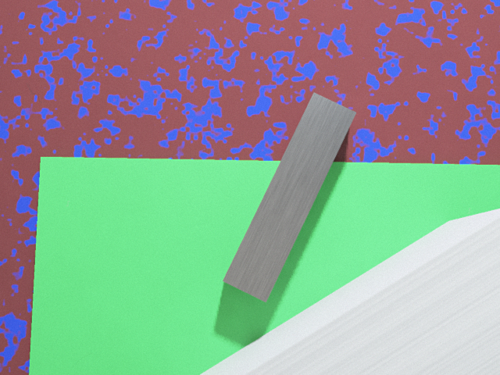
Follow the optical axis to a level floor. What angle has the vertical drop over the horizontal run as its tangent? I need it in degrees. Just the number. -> 83
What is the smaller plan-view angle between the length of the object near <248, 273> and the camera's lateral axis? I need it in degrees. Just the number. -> 64
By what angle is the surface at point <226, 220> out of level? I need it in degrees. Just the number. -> 0
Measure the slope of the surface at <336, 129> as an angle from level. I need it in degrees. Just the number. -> 0
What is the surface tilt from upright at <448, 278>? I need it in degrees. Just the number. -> 90
